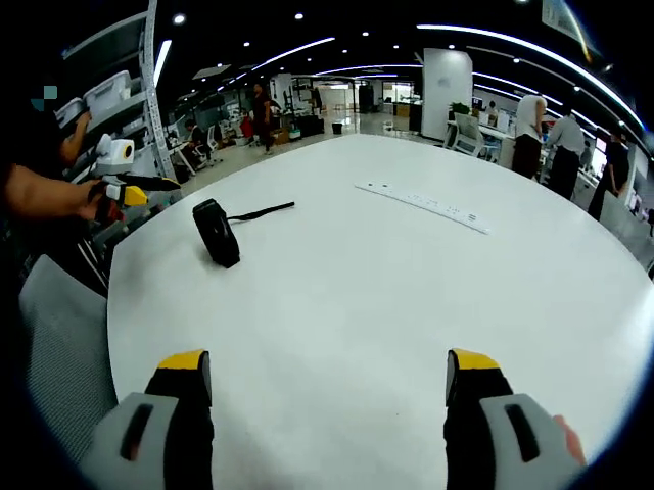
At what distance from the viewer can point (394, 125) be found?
484.3 centimetres

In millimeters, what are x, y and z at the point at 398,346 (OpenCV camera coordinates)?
(64, 90, 185)

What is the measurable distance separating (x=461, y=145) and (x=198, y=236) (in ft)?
9.531

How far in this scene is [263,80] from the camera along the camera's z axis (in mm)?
4719

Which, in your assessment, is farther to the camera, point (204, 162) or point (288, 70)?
point (288, 70)

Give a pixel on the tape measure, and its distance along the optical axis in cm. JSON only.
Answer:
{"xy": [217, 231], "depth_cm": 27.3}

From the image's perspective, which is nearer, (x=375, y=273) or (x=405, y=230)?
(x=375, y=273)

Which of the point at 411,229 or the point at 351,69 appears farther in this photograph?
the point at 351,69

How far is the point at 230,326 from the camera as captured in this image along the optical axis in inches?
8.42

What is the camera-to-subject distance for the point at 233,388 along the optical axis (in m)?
0.159

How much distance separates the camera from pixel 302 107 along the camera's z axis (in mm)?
4497

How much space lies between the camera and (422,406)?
0.136 meters

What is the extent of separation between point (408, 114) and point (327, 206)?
6087mm

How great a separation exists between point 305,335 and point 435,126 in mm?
5622

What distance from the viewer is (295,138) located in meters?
4.266

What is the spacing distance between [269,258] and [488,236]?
1.174 feet

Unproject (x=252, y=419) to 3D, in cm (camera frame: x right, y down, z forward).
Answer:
(-6.7, 14.5, 13.7)

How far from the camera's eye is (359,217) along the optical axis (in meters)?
0.357
